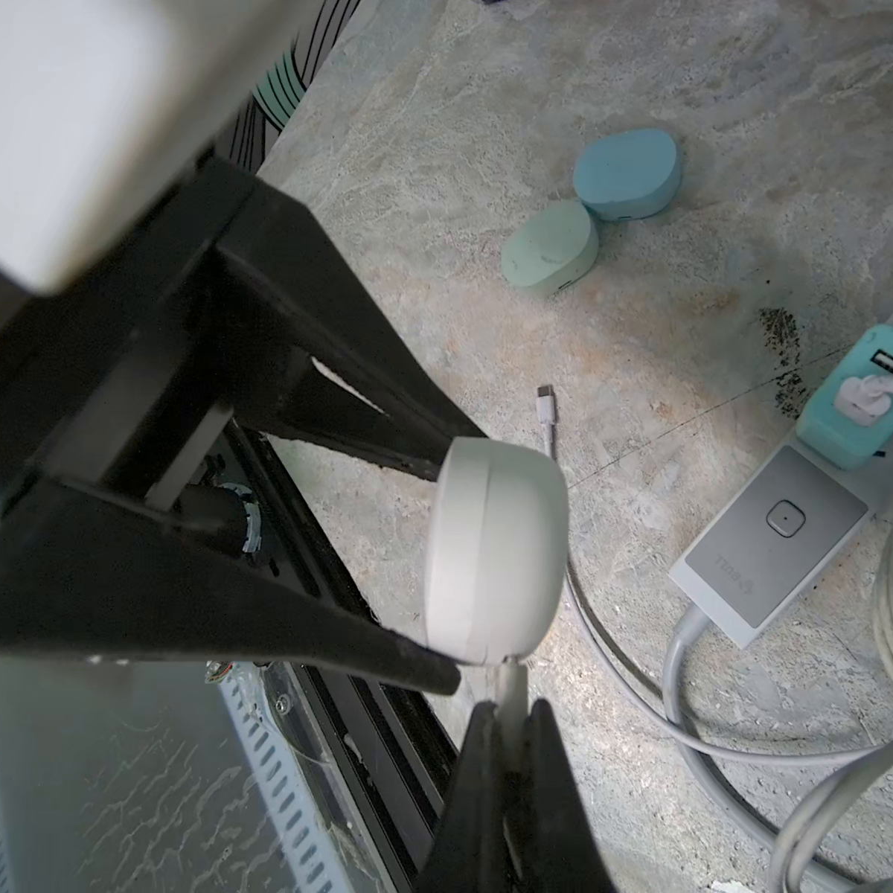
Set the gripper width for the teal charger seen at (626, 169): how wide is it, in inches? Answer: I'd say 2.3 in.
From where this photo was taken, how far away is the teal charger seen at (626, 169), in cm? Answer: Around 28.0 cm.
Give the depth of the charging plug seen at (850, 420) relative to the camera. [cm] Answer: Roughly 16.9 cm from the viewpoint.
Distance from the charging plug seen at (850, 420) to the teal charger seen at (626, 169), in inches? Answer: Somewhere around 7.1 in.
